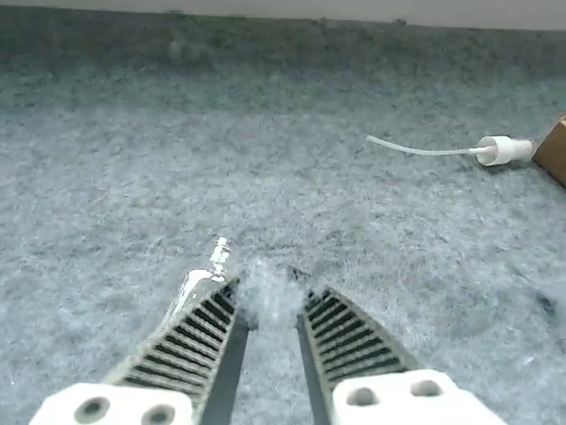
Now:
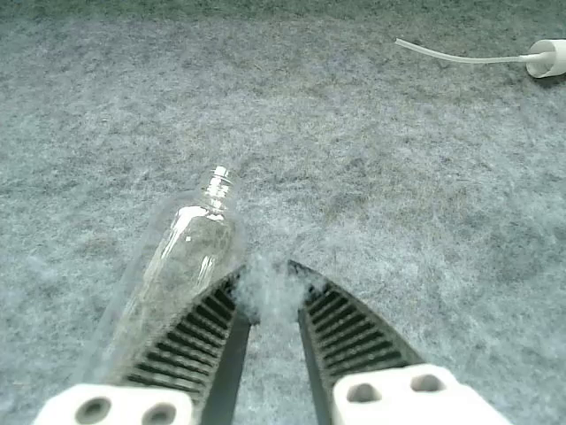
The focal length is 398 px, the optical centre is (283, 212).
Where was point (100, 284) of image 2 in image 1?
[117, 333]
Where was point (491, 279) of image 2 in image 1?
[446, 334]
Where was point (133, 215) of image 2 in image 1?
[147, 275]
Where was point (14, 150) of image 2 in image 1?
[49, 219]
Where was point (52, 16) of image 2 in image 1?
[84, 106]
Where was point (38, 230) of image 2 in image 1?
[67, 286]
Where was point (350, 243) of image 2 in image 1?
hidden
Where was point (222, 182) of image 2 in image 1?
[223, 250]
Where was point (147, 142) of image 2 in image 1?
[161, 214]
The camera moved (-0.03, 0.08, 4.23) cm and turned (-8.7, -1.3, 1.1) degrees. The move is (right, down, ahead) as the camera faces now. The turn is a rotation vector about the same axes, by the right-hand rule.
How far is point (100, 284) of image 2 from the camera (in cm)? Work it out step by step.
In image 1: (117, 333)
Lens distortion: small
Without the rotation = (117, 333) rotated by (8.7, 1.3, -1.1) degrees = (135, 272)
Shift in x = 135 − 100 = 35 px
Pixels from centre = 135 − 283 = -148 px
Depth = (focal length × move right − pixels from centre × move ahead) / shift = (398 × (-0.03) − (-148) × 4.23) / 35 = (-11.94 − (-626.04)) / 35 = 614.1 / 35 = 17.5 cm
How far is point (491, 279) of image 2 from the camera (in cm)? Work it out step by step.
In image 1: (446, 334)
Lens distortion: small
Without the rotation = (446, 334) rotated by (8.7, 1.3, -1.1) degrees = (453, 268)
Shift in x = 453 − 491 = -38 px
Pixels from centre = 453 − 283 = 170 px
Depth = (focal length × move right − pixels from centre × move ahead) / shift = (398 × (-0.03) − 170 × 4.23) / (-38) = (-11.94 − 719.1) / (-38) = -731.04 / (-38) = 19.2 cm
